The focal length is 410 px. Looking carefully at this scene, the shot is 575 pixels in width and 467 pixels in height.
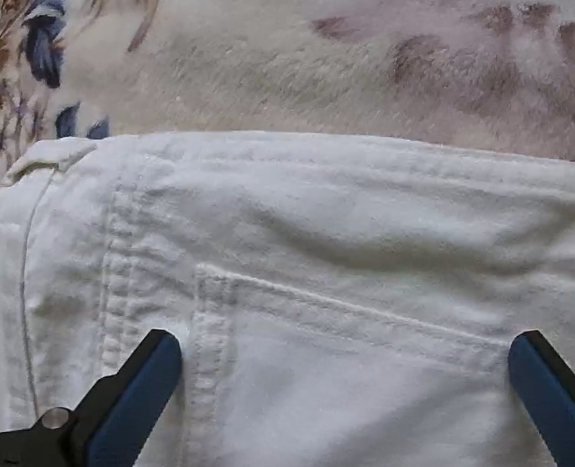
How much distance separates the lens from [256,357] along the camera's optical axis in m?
0.112

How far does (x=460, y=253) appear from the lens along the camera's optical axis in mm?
98

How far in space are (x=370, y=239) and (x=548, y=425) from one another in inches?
2.62

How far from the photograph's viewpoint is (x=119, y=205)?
0.116 metres

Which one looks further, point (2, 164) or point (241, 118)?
point (2, 164)

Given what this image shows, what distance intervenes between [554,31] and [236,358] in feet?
0.462

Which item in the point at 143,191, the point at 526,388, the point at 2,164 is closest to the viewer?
the point at 526,388

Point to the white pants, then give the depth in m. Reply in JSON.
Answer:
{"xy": [404, 295], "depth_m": 0.104}

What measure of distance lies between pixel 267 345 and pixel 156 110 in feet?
0.280

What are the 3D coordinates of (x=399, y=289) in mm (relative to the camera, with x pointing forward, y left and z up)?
(104, -30, -15)

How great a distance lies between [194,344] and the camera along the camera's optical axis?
0.379 ft

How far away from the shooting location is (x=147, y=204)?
115 millimetres

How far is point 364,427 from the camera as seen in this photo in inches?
3.95

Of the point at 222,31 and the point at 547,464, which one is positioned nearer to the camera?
the point at 547,464

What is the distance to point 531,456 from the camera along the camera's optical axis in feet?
0.301

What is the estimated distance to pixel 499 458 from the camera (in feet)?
0.309

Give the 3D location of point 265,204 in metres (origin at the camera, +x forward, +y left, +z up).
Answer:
(0.107, 0.006, 0.008)

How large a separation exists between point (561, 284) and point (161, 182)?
11.9cm
